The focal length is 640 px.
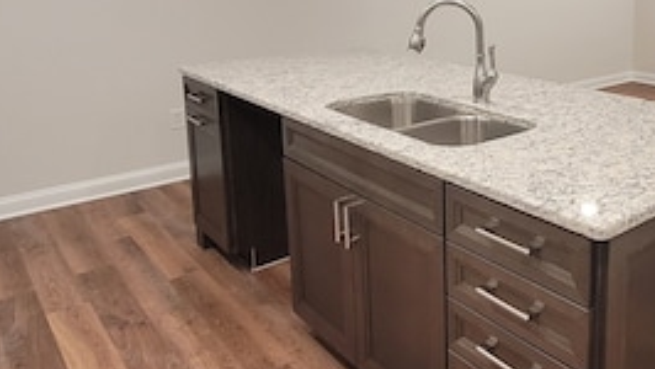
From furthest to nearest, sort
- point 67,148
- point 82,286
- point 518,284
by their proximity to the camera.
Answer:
point 67,148, point 82,286, point 518,284

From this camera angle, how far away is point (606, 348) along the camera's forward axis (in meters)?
1.29

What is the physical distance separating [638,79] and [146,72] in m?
5.09

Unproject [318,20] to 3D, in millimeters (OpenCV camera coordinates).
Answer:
(-39, -1154, 4513)

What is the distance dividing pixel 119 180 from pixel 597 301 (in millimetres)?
3389

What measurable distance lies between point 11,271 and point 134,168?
1039 millimetres

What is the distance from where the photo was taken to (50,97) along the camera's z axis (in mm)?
3890

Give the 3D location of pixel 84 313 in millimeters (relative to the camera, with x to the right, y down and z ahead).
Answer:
(-904, 479, 2909)

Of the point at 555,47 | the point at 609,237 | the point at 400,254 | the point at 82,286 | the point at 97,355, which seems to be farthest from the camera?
the point at 555,47

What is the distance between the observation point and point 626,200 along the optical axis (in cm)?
125

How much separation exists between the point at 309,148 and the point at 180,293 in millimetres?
1092

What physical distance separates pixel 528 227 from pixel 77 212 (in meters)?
3.12

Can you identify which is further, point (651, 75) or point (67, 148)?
point (651, 75)

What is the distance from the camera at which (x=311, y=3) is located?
14.6 ft

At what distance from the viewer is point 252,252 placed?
10.0 ft

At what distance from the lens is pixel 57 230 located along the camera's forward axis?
148 inches

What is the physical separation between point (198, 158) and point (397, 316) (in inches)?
61.9

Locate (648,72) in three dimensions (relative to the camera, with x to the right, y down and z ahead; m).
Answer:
(3.51, -1.19, 6.41)

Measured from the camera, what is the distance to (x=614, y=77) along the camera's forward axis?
6.42m

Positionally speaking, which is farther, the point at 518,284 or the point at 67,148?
the point at 67,148

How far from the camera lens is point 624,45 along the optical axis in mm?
6405

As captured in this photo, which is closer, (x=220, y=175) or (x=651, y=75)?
(x=220, y=175)

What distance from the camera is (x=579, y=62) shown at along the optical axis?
20.0 feet
